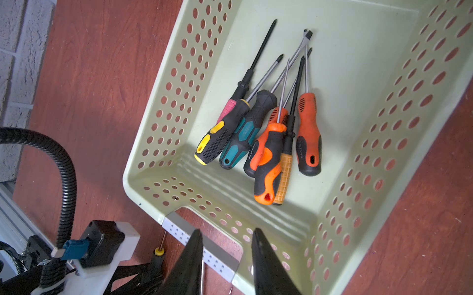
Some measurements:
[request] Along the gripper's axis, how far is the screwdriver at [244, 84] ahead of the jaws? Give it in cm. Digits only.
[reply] 15.7
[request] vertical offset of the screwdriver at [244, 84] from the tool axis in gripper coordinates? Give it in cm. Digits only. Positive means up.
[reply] 5.9
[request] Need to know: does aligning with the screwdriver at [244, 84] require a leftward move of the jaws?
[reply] nope
